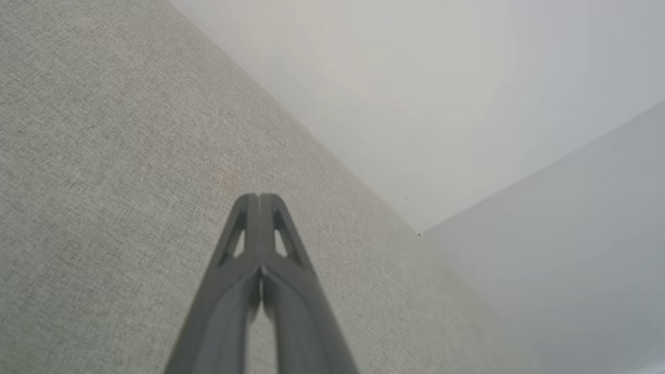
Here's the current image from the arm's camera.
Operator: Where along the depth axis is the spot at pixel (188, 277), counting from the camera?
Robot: 21.2 centimetres
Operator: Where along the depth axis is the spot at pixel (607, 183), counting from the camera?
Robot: 81.6 centimetres
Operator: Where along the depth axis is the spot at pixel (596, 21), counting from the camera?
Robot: 62.6 centimetres
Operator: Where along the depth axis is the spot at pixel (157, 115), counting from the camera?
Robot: 25.6 centimetres
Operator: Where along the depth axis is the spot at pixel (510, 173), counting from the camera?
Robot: 81.0 centimetres
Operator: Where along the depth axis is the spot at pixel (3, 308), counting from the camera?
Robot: 14.1 centimetres
